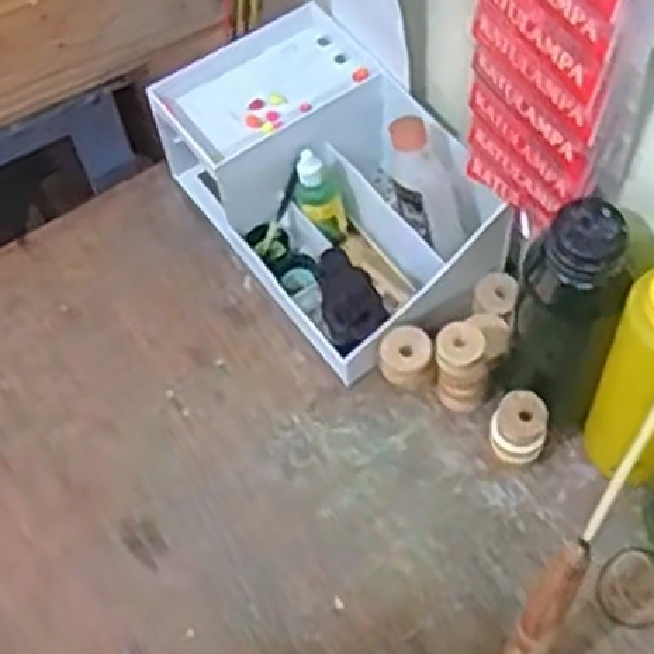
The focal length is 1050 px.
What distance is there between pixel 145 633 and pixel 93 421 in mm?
145

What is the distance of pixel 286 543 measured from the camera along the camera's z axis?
2.194 feet

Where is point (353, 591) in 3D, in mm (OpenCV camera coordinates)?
(17, 158, 650)

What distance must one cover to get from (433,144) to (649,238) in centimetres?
15.6

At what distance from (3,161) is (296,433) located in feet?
1.044

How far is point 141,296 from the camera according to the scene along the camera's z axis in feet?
2.475

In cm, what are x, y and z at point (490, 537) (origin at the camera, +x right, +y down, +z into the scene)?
(10.1, 13.0, 66.0)

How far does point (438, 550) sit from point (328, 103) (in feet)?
0.986

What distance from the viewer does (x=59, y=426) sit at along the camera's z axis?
712 mm

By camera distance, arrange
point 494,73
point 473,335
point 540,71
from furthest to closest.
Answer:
point 473,335 → point 494,73 → point 540,71

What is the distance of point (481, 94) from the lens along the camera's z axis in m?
0.604

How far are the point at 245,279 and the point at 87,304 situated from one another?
112 millimetres

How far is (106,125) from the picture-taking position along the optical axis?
84.1 centimetres

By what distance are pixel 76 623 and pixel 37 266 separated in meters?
0.255

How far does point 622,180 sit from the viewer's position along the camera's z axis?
56.5cm

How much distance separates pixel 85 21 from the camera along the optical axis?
78.4 centimetres

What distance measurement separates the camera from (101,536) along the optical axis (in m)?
0.674

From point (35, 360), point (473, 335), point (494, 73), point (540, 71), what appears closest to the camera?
point (540, 71)

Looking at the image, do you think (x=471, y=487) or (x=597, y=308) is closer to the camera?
(x=597, y=308)

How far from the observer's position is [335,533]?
670 mm

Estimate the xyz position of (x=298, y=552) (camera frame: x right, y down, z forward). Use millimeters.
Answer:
(-17, 138, 665)
